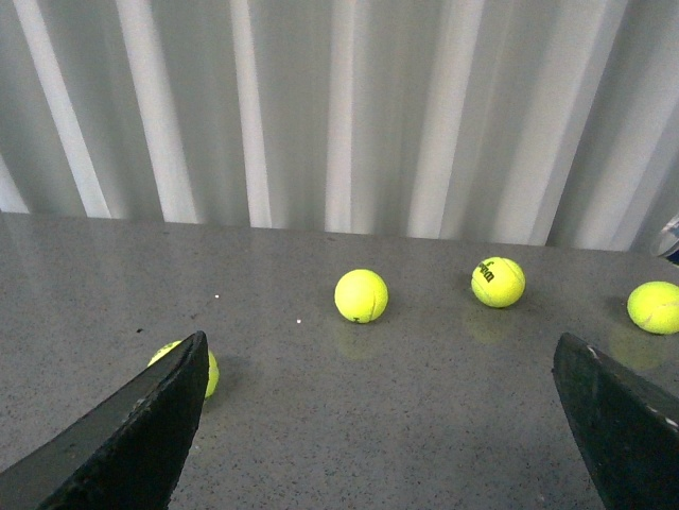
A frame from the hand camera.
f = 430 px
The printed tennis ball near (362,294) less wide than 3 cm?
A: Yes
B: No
B: No
